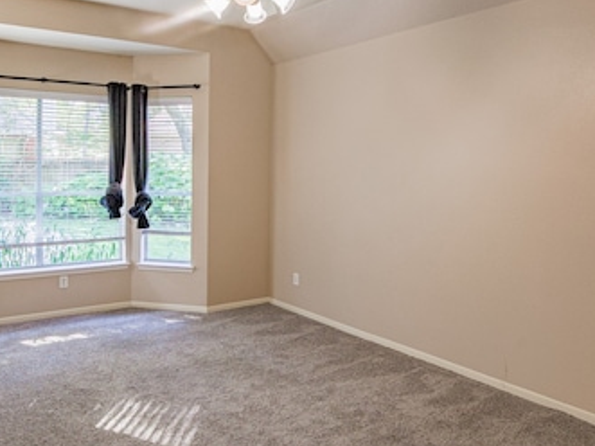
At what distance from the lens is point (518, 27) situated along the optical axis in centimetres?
378

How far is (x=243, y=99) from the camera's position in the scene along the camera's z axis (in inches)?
219

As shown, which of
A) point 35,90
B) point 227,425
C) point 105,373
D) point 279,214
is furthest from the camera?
point 279,214

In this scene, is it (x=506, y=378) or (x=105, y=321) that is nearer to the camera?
(x=506, y=378)

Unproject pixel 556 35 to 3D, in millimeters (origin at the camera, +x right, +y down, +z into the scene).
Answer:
(1545, -1149, 3591)

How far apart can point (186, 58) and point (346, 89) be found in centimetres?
161

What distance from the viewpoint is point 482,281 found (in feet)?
13.4

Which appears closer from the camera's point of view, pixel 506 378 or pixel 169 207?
pixel 506 378

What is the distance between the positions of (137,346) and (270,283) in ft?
6.02

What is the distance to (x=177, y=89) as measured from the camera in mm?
5364

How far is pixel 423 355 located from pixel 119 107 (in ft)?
11.3

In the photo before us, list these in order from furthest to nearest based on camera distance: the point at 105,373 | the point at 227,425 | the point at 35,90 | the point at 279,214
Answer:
the point at 279,214
the point at 35,90
the point at 105,373
the point at 227,425

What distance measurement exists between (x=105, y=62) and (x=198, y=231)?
189 centimetres

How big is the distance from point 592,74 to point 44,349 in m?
4.19

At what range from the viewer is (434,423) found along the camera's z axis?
135 inches

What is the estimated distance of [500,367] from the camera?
404 cm

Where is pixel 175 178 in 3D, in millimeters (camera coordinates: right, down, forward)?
(-1243, -448, 5536)

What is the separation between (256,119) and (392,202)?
1787 mm

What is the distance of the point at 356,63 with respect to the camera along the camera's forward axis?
4.89 meters

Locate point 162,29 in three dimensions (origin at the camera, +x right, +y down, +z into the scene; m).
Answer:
(-1.23, -1.76, 4.90)

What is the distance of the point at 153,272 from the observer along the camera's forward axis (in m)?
5.58

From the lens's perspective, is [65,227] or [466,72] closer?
[466,72]

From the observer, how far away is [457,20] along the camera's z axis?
4.10 metres
